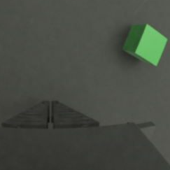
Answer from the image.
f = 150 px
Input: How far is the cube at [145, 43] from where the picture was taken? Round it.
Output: 5in
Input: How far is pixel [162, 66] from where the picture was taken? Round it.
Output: 7in
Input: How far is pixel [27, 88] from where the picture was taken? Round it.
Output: 6in
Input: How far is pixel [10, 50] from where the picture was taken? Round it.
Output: 5in
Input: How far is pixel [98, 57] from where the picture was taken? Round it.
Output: 6in
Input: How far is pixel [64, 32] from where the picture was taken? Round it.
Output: 5in
